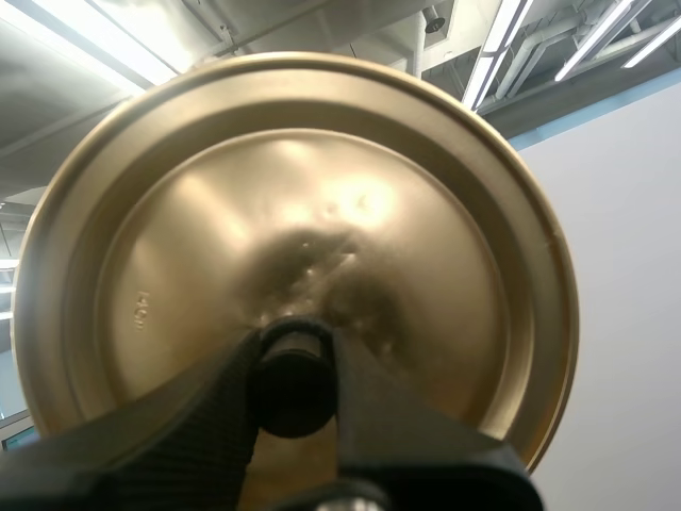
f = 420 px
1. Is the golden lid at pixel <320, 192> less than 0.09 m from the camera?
no
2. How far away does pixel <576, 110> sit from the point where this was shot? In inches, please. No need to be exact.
161 in
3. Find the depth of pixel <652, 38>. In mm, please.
3504 mm
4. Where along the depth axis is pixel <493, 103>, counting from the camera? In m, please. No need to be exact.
4.25 m
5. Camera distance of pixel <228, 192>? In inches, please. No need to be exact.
6 in
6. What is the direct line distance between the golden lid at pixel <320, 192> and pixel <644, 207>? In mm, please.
412 mm
